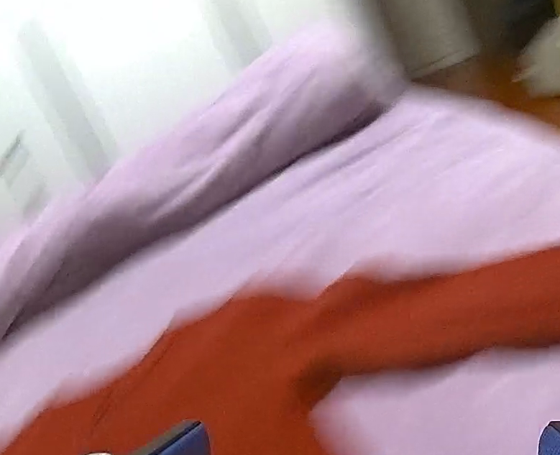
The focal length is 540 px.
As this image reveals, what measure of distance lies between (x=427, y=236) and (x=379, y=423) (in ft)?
0.741

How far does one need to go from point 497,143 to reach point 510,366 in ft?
1.332

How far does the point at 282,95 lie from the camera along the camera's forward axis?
97.2 centimetres

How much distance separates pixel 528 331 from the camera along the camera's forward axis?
0.935ft

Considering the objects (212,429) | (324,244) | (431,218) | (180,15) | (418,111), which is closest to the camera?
(212,429)

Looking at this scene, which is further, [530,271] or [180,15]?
[180,15]

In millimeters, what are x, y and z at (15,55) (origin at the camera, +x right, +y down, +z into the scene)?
(-1188, -780, 2083)

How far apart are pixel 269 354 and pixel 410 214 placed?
0.217 m

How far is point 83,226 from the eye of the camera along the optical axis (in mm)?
959

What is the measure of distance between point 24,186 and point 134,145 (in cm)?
55.8

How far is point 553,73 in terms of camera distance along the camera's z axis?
2.124 m

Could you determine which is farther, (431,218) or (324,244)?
(324,244)

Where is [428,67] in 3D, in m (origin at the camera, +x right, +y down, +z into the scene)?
(1.078, -1.237, 3.839)

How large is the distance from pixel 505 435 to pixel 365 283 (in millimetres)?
204

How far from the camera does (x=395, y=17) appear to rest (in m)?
3.693

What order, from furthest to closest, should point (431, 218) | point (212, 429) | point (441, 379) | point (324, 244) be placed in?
point (324, 244), point (431, 218), point (212, 429), point (441, 379)

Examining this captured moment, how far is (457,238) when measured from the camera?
45.8 cm

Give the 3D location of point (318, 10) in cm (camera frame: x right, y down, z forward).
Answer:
(13.5, -93.0, 215.4)

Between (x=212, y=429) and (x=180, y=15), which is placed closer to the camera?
(x=212, y=429)

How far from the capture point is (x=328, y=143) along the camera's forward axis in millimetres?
985

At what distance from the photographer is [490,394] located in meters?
0.270

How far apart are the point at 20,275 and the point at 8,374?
0.726ft

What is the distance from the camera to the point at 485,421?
256 mm
